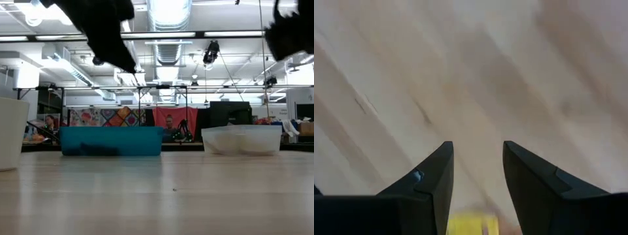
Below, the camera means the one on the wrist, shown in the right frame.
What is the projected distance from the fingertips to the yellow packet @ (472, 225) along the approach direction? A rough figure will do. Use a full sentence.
Along the gripper's pointing direction, the yellow packet @ (472, 225) lies ahead of the fingertips by 2 in.

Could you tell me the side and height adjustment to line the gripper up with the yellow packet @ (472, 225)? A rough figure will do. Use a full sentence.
The alignment correction needed for the yellow packet @ (472, 225) in the tool frame is 0 in to the left and 4 in down.

